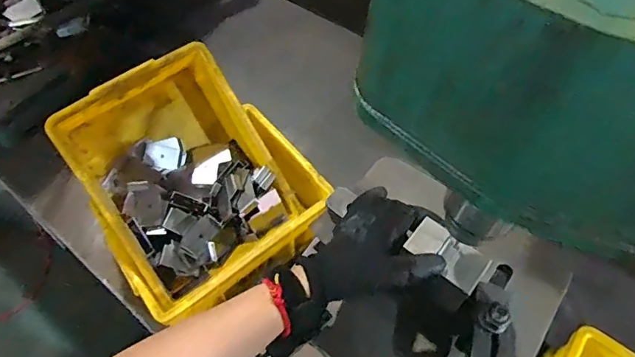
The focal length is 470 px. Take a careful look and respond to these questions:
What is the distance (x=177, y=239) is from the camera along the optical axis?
736 millimetres

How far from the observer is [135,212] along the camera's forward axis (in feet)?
2.40

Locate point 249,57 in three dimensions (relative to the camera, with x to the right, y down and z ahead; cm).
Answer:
(-20.1, -35.3, 132.4)

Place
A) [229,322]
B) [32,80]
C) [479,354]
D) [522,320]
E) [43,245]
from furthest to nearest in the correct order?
1. [43,245]
2. [32,80]
3. [522,320]
4. [479,354]
5. [229,322]

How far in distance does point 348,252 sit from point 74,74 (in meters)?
0.89

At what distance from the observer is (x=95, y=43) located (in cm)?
105.4

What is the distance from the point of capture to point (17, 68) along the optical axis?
0.95m

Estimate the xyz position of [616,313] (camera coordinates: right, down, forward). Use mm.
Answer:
(459, 207, 772)

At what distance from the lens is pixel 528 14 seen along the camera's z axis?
5.53 inches

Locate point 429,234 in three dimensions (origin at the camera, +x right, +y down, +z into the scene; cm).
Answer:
(10.5, 5.2, 45.9)

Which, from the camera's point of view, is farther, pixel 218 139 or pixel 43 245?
pixel 43 245

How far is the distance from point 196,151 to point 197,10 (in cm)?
61.7

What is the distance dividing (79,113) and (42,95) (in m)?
0.42

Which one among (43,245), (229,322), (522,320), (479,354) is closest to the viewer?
(229,322)

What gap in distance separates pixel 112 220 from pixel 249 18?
771 mm

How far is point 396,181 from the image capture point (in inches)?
22.59

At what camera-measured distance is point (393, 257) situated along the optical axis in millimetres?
427

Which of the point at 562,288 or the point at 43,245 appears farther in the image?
the point at 43,245

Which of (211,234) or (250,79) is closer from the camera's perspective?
(211,234)

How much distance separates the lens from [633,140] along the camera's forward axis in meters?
0.15

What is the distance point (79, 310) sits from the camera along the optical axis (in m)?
1.59

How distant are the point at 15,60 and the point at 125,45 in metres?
0.25

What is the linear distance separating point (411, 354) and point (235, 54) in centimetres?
100.7
